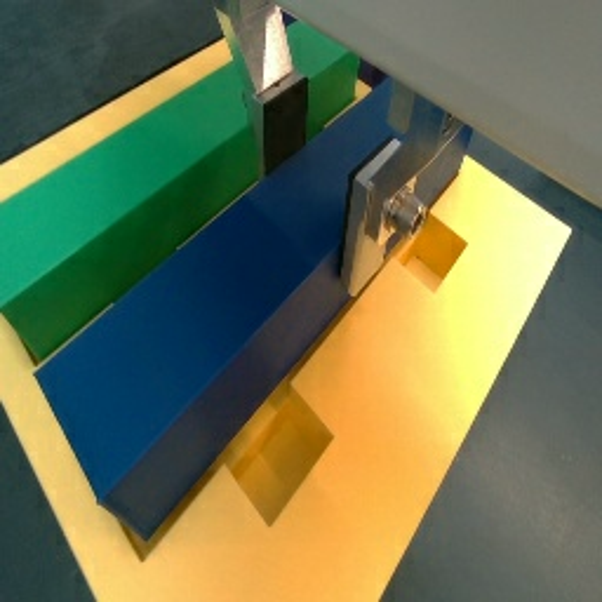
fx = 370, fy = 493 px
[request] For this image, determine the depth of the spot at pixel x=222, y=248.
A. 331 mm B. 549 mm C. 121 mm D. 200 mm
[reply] C
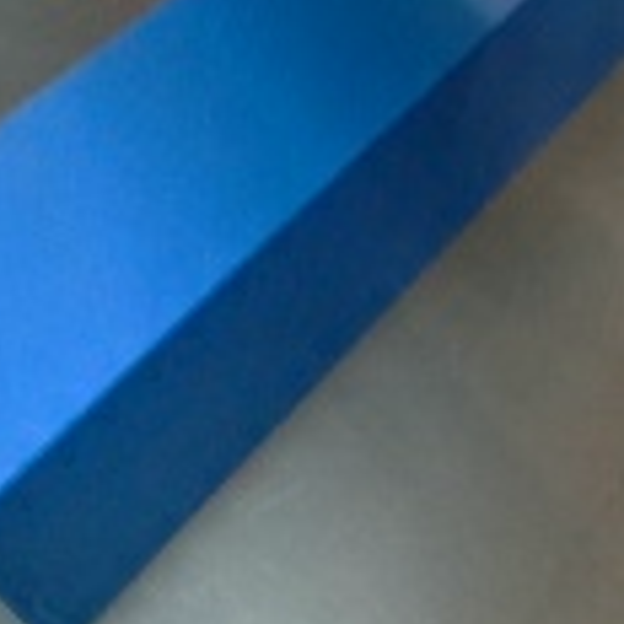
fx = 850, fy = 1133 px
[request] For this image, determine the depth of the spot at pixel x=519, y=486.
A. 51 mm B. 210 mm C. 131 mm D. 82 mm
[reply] C
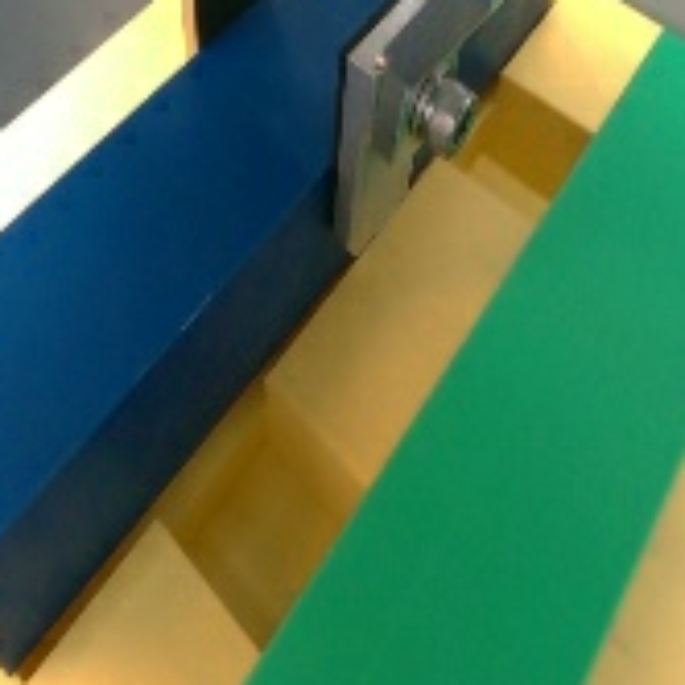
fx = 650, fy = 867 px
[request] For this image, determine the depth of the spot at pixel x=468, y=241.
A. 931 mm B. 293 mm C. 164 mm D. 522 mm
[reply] C
